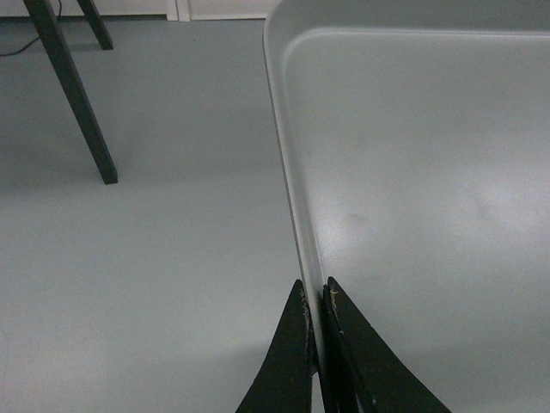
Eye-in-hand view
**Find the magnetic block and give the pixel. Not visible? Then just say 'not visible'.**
not visible

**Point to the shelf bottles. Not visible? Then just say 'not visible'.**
not visible

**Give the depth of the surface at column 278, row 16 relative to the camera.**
approximately 13.0 centimetres

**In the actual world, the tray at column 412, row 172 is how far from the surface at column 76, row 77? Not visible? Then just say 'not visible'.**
approximately 90.0 centimetres

